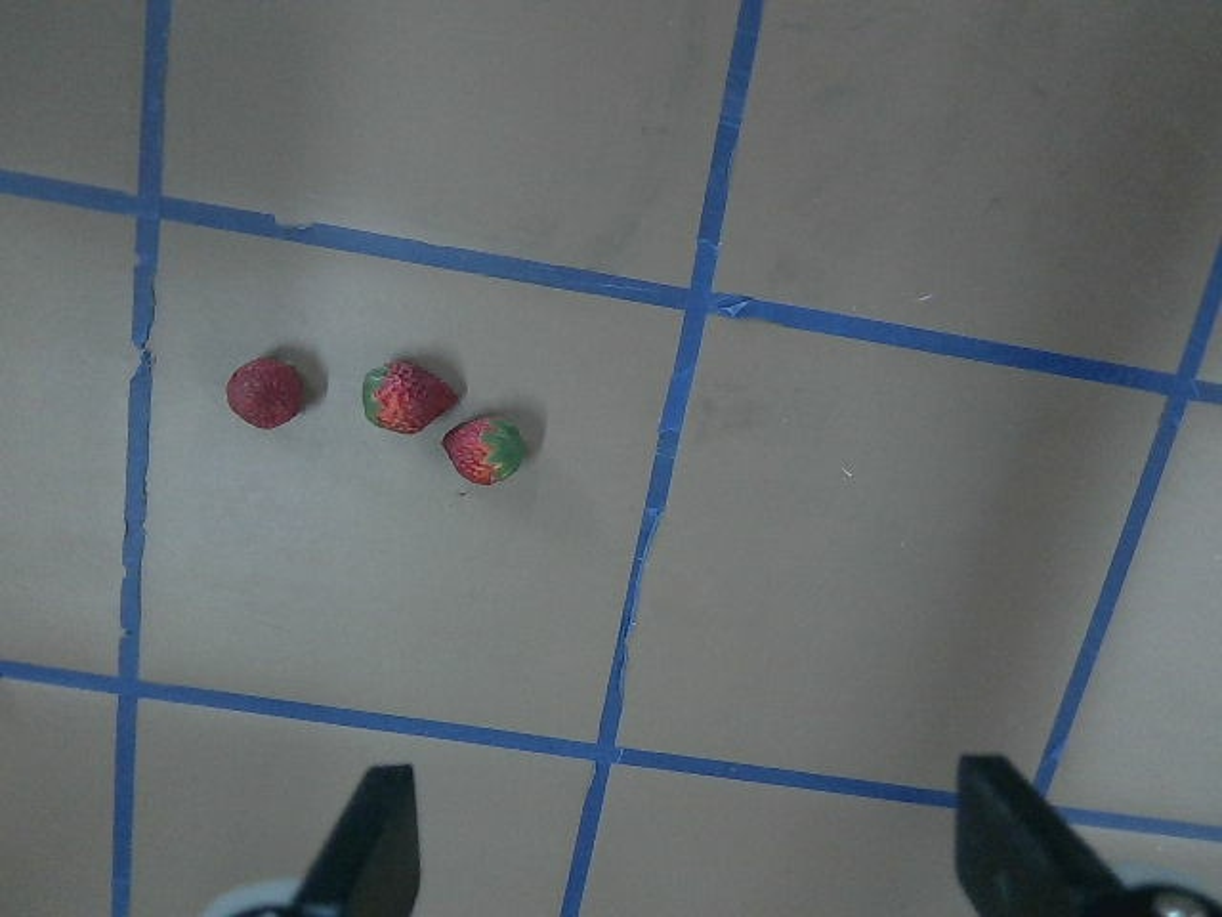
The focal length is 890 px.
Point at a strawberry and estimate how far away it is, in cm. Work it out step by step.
Location: (405, 396)
Opposite edges: (371, 419), (431, 374)
Size in pixels = √((431 − 371)² + (419 − 374)²) = 75 px
Actual size ≈ 3.2 cm
Depth = focal length × actual size / size in pixels = 890 × 3.2 / 75 = 38.0 cm
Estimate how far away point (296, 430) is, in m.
0.41
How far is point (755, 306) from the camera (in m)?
0.40
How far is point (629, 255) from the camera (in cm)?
39.4
